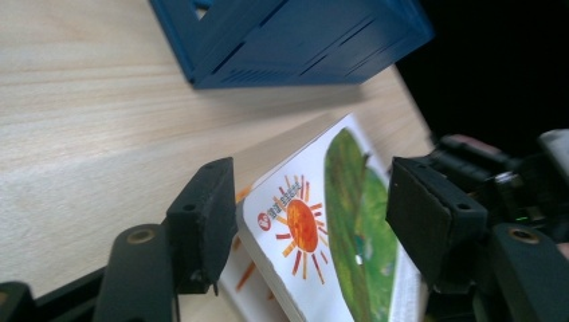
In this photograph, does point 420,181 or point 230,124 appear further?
point 230,124

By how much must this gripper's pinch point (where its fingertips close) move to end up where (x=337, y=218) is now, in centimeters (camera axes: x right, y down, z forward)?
(1.9, 2.5, 4.8)

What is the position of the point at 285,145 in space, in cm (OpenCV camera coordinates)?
(0.1, -1.0, 18.9)

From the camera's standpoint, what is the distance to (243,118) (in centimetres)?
17.0

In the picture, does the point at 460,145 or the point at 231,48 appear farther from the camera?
the point at 460,145

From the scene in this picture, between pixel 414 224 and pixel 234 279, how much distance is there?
7.0cm

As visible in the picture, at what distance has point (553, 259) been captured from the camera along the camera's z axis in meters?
0.055

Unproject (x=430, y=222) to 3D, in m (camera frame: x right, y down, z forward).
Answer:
(0.039, 0.016, 0.076)

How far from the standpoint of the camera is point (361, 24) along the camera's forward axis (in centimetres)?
16.9

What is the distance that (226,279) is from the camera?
0.115 metres

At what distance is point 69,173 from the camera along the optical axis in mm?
94

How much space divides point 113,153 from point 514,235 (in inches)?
4.84

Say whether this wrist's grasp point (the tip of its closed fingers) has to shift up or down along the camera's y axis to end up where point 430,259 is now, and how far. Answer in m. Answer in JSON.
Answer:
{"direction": "down", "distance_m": 0.019}

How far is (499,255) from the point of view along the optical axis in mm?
58

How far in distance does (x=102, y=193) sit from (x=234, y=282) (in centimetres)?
5.8

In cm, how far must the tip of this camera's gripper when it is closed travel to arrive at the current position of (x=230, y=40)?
6.9

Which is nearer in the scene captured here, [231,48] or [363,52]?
[231,48]

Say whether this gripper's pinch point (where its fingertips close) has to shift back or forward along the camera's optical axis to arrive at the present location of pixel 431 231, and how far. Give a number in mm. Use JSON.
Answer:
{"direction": "back", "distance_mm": 37}

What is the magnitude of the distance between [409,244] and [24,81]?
0.134m

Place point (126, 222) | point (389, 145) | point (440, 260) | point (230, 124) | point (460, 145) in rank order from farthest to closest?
point (389, 145)
point (460, 145)
point (230, 124)
point (126, 222)
point (440, 260)

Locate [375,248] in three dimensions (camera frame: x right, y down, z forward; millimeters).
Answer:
(56, 54, 178)

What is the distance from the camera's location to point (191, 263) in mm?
67

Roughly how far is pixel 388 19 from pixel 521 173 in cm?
16.2

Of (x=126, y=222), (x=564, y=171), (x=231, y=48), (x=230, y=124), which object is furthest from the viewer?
(x=564, y=171)

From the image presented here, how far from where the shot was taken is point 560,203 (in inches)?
8.01

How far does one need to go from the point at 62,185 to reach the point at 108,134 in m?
0.025

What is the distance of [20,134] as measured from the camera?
0.089 meters
